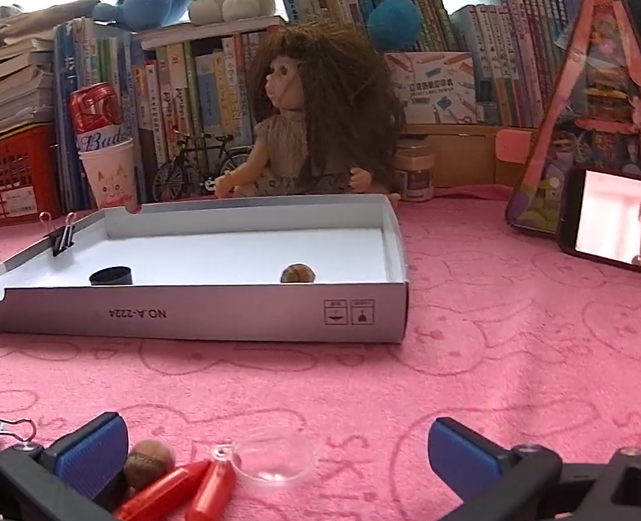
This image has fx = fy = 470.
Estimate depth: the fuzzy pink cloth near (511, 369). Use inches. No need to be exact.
Around 9in

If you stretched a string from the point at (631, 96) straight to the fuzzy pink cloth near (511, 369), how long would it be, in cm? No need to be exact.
Around 31cm

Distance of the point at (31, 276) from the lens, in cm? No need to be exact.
Around 35cm

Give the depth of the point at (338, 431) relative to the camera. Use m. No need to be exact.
Around 0.19m

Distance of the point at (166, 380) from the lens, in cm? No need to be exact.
Around 23cm

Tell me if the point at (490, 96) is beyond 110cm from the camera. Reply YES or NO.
NO

